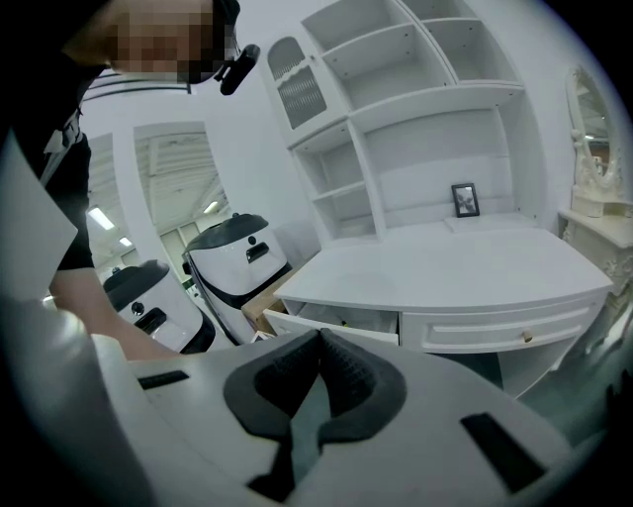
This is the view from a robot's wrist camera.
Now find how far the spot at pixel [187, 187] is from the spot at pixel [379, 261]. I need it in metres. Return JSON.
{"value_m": 4.500}
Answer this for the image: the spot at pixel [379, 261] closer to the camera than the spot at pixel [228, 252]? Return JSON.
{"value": true}
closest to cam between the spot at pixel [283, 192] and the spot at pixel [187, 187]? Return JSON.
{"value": "spot at pixel [283, 192]"}
